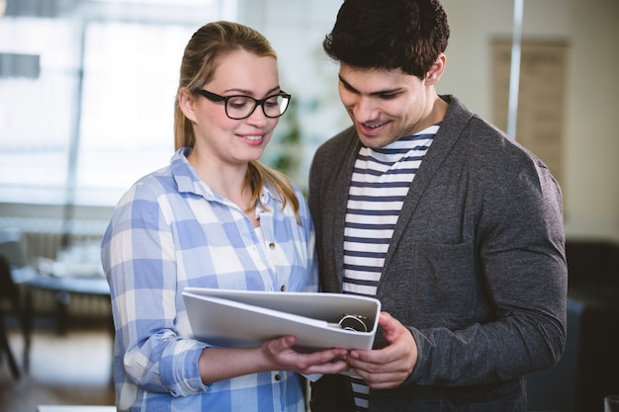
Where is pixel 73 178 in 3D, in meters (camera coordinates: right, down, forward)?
(-2.17, -0.25, 6.65)

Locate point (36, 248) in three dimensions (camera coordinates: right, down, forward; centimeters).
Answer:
(-246, 38, 650)

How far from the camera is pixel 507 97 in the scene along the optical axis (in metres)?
6.25

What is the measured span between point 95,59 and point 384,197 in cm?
536

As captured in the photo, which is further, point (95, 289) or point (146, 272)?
point (95, 289)

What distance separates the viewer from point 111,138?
6621 millimetres

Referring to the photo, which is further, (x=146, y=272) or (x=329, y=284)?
(x=329, y=284)

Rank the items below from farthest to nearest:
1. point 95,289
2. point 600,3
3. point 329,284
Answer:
point 600,3 > point 95,289 > point 329,284

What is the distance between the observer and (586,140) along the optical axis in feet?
20.5

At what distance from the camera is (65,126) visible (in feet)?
21.5

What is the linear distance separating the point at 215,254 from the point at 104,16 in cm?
556

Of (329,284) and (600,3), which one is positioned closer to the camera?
(329,284)

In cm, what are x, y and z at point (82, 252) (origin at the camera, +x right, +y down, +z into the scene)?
(-175, 36, 559)

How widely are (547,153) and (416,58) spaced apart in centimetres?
498

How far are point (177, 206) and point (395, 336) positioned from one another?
0.55m

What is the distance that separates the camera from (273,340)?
138cm

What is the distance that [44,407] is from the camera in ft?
6.77

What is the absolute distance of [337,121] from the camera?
648cm

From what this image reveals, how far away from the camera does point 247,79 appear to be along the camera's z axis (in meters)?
1.63

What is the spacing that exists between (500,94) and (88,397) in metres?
4.10

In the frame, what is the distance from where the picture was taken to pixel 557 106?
622 centimetres

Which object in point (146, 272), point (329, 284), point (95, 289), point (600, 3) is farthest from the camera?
point (600, 3)

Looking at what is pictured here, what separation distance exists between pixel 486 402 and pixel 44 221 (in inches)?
223
